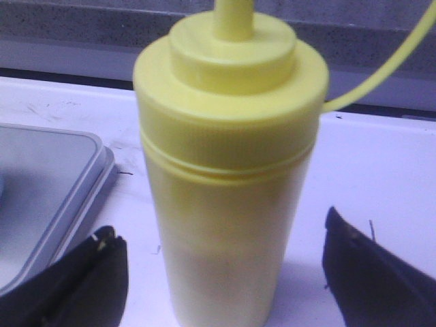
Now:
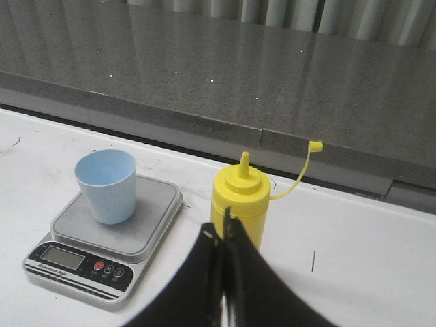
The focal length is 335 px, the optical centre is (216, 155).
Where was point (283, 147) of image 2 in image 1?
hidden
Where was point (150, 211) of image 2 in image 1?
[39, 192]
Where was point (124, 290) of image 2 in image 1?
out of view
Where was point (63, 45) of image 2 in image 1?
out of view
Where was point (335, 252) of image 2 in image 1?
[407, 216]
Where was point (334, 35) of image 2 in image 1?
out of view
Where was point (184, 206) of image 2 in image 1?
[122, 174]
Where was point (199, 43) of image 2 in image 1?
out of view
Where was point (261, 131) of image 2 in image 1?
hidden
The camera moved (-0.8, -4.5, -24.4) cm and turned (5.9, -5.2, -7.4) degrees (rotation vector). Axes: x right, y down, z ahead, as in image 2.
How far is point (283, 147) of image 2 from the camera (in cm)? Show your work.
Same point in image 1: hidden, so can't triangulate
Depth: about 57.4 cm
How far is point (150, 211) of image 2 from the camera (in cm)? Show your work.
Same point in image 1: (39, 192)
Lens distortion: small
Corrected for the turn = (39, 192) rotated by (-5.9, 5.2, 7.4) degrees = (69, 204)
Parallax in x = 69 - 150 = -81 px
Pixels from centre = 69 - 216 = -147 px
Depth = (focal length * move right - pixels from centre * move ahead) / parallax = (335 * (-0.8) - (-147) * (-24.4)) / (-81) = (-268 - 3586.8) / (-81) = -3854.8 / (-81) = 47.6 cm
